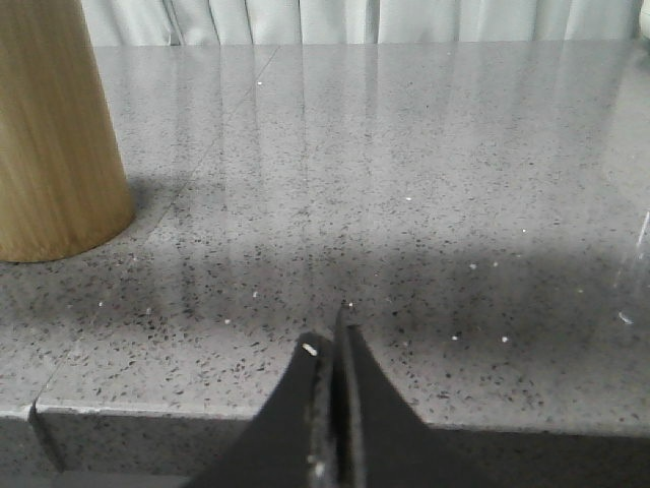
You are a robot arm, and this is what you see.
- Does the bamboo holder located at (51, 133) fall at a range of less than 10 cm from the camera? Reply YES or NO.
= NO
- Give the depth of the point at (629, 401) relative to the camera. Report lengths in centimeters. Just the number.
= 17.8
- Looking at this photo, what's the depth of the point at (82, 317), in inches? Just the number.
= 8.9
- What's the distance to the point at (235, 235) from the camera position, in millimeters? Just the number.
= 281
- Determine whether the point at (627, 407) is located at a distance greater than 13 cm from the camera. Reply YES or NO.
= YES
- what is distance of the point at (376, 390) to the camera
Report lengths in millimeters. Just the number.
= 85
